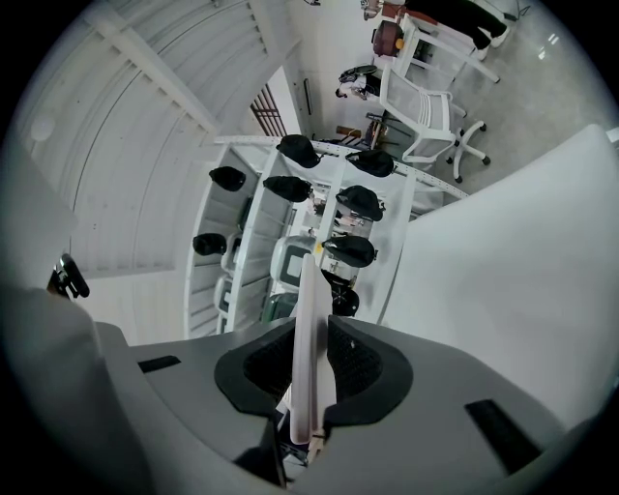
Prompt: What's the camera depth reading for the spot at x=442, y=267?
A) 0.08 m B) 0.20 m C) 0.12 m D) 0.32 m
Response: D)

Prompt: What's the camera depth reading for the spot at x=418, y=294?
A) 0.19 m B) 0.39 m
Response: B)

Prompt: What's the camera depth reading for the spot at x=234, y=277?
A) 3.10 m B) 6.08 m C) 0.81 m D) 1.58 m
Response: C)

